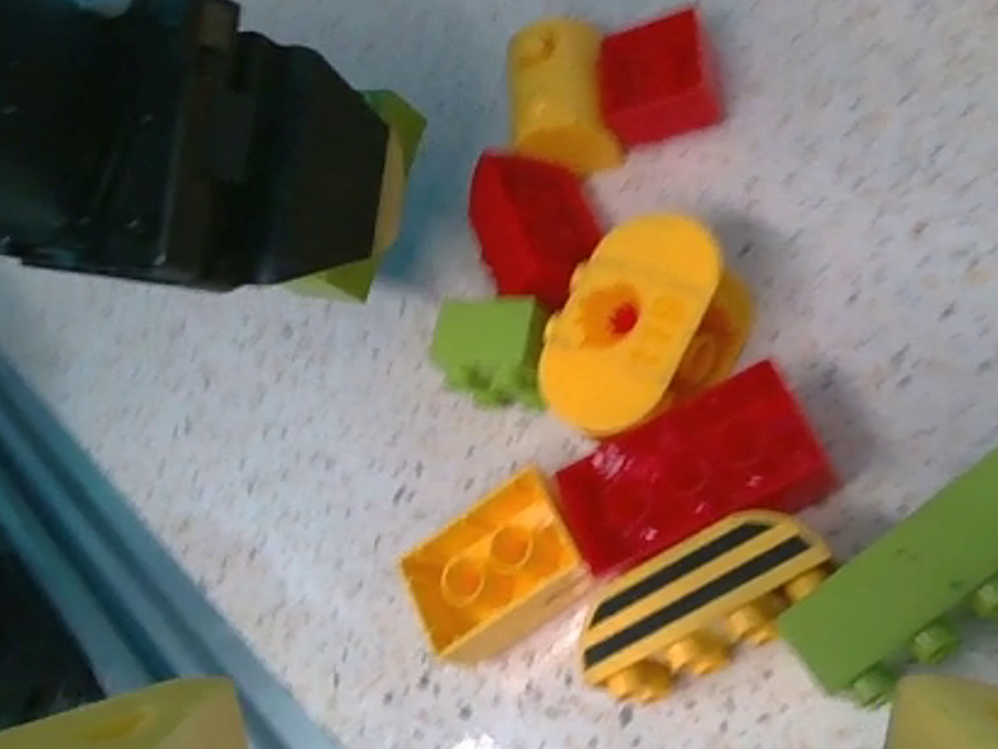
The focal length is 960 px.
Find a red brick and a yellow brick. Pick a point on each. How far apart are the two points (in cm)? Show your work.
Red brick: pixel (707, 465), depth ≈ 23.4 cm
Yellow brick: pixel (492, 560), depth ≈ 25.2 cm
Difference in the image plane ≈ 6.0 cm
Depth difference = 25.2 - 23.4 = 1.8 cm
Distance = √(difference in the image plane² + depth difference²) = √(6.0² + 1.8²) = 6.3 cm
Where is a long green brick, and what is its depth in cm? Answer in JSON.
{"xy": [931, 570], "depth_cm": 19.3}
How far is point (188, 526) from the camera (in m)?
0.336
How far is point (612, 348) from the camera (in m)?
0.246
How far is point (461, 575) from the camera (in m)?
0.256
